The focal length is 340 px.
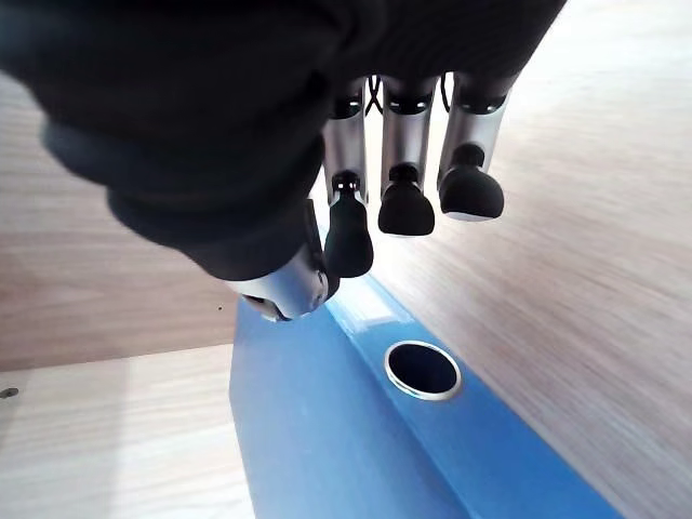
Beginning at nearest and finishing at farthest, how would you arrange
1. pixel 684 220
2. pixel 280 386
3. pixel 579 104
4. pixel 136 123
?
pixel 136 123 → pixel 684 220 → pixel 579 104 → pixel 280 386

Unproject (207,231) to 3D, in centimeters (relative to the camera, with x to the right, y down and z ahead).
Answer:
(-2.4, -0.9, 6.8)

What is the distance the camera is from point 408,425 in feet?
0.381

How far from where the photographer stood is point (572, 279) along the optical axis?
148 mm

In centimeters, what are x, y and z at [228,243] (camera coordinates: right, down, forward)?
(-2.1, -0.7, 7.1)

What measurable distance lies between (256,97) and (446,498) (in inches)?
4.64

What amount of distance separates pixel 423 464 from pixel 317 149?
102 mm

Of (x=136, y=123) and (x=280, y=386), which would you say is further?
(x=280, y=386)

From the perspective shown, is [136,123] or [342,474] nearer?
[136,123]

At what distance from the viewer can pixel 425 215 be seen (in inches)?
5.03

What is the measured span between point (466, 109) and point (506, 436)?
0.117 m

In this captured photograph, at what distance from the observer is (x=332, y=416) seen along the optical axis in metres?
0.161

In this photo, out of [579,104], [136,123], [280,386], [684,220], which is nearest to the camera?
[136,123]

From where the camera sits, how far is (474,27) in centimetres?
6.5

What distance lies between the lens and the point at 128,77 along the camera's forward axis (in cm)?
4.4

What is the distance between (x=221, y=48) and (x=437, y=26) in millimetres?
42

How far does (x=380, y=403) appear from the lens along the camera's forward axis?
0.125 metres

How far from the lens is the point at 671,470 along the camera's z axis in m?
0.116

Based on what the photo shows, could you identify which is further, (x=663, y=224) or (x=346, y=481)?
(x=346, y=481)

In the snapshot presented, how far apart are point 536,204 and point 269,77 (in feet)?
0.513

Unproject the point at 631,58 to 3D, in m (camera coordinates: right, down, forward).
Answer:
(0.117, -0.084, 0.130)

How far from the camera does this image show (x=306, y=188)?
7.1cm

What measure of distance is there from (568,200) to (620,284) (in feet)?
0.137
